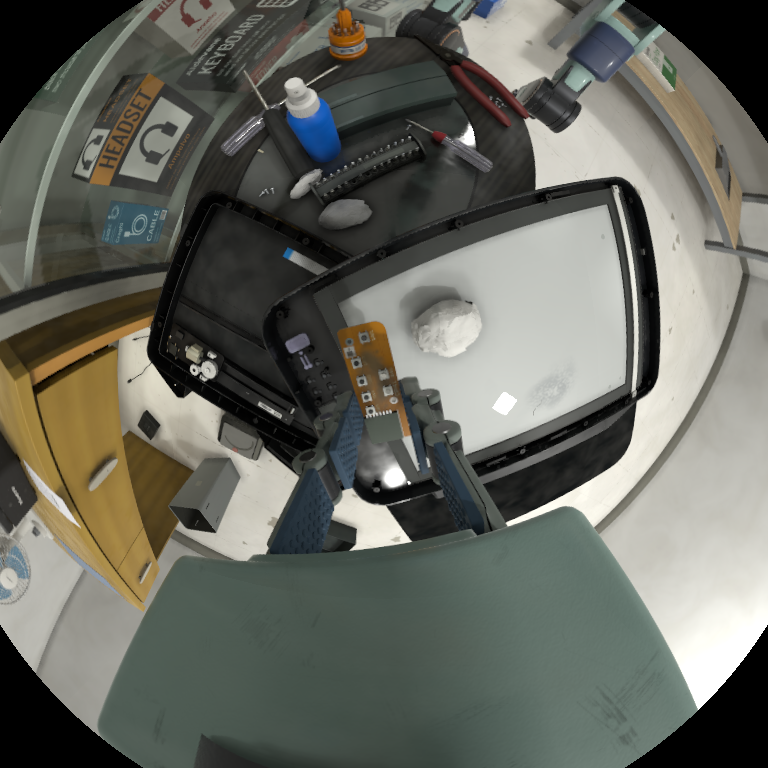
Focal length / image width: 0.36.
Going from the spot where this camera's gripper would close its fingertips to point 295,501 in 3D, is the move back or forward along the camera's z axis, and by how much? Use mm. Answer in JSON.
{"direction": "back", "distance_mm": 81}

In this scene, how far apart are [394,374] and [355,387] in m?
0.028

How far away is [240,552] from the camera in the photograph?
1399mm

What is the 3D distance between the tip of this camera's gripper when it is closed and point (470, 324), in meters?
0.096

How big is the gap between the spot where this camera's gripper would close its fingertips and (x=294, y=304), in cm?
12.1

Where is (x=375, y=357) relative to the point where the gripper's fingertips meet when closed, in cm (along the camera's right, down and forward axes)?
(-0.3, -3.6, 0.5)

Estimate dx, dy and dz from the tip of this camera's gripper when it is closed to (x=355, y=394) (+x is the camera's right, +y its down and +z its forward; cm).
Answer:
(-1.7, -1.1, 1.5)

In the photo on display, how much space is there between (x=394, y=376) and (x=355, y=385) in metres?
0.027

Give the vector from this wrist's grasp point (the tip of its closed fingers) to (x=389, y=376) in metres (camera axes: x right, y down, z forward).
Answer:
(0.006, -0.024, 0.010)

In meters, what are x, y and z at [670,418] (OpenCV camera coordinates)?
(1.900, 0.229, 1.082)

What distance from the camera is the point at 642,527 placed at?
1097mm

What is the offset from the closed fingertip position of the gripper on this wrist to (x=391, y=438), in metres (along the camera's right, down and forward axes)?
(0.008, 0.021, 0.028)

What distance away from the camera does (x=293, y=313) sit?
0.217m

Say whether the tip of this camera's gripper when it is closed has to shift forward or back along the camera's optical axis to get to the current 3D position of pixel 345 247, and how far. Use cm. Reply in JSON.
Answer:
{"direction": "forward", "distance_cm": 13.9}

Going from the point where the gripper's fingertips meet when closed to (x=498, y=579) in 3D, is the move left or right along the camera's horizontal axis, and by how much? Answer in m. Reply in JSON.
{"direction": "right", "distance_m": 0.019}

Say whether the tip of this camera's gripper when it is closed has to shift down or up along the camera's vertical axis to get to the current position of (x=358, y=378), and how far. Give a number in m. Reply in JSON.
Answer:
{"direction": "up", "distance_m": 0.022}

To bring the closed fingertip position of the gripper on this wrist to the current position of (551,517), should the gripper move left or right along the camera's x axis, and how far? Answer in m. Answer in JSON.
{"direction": "right", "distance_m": 0.032}

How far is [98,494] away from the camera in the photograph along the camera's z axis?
0.281 meters

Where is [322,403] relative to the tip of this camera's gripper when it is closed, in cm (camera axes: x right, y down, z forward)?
(-5.6, 0.0, 8.4)

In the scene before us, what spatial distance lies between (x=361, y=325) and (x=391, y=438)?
0.278 ft
